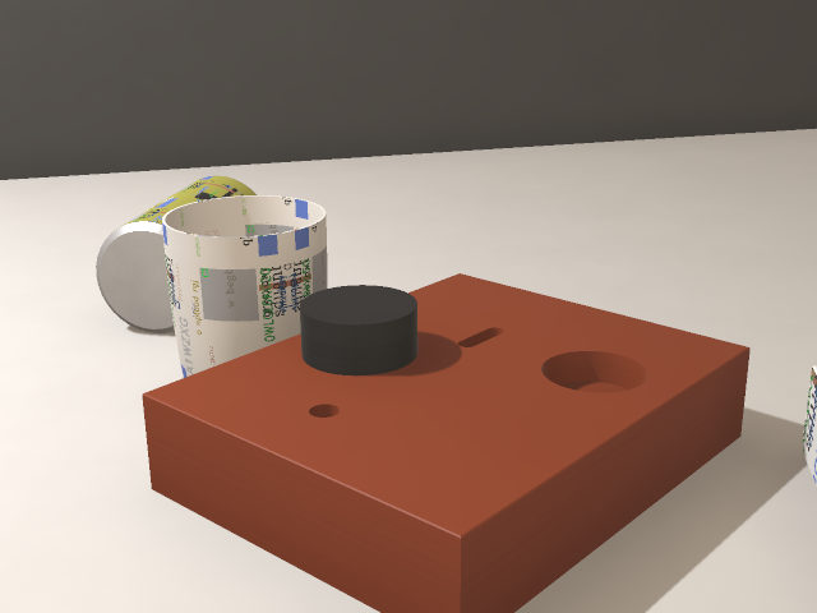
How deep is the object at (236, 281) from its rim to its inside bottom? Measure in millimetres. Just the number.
88
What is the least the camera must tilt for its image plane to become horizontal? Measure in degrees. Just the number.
70
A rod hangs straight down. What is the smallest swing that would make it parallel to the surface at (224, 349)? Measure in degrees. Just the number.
4
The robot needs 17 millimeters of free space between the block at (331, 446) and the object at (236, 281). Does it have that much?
No
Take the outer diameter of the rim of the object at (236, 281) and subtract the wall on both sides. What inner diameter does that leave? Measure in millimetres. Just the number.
74
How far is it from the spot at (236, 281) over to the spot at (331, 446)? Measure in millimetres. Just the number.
124
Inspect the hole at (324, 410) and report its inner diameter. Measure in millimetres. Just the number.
12
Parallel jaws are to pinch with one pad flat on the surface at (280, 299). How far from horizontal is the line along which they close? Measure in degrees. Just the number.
2
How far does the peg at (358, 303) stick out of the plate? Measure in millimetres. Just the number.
23
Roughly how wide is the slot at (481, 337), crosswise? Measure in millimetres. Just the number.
8
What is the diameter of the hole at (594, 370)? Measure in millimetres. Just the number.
44
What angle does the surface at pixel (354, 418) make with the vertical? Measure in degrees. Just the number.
90
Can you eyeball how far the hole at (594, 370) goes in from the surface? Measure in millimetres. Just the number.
14
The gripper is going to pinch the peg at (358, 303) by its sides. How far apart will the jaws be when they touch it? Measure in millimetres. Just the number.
51
